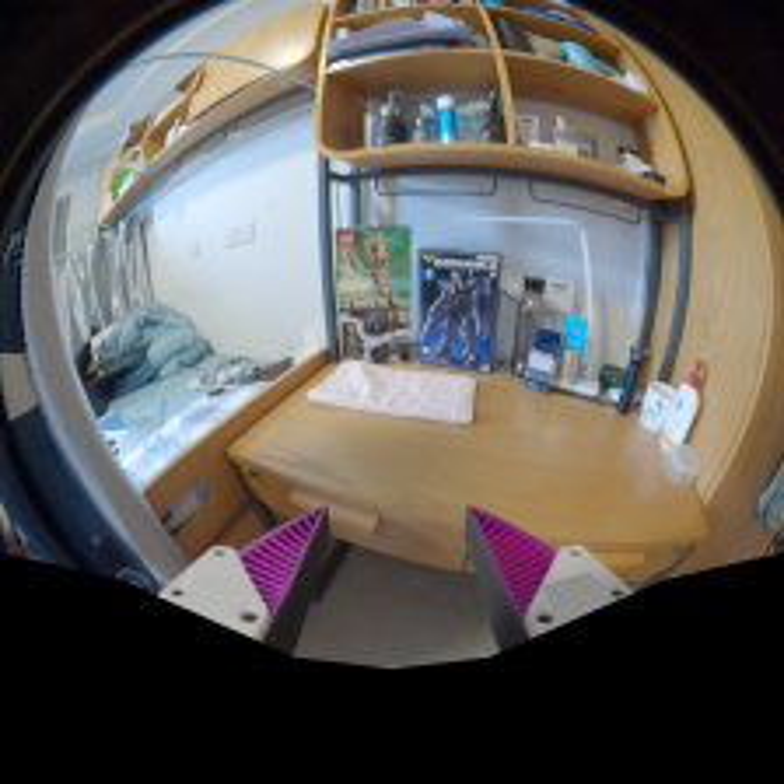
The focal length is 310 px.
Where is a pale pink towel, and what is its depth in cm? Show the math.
Pixel: (393, 393)
Opposite edges: (321, 381), (474, 401)
Size in the image = sqrt((474 - 321)^2 + (401 - 381)^2) = 154 px
True size ≈ 35.4 cm
Distance = focal length * true size / size in the image = 310 * 35.4 / 154 = 71.3 cm
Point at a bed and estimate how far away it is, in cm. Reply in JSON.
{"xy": [159, 386], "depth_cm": 109.3}
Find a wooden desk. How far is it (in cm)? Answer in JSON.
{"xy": [491, 463], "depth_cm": 48.1}
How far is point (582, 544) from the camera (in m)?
0.322
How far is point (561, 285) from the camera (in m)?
0.693
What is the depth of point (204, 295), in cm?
126.0
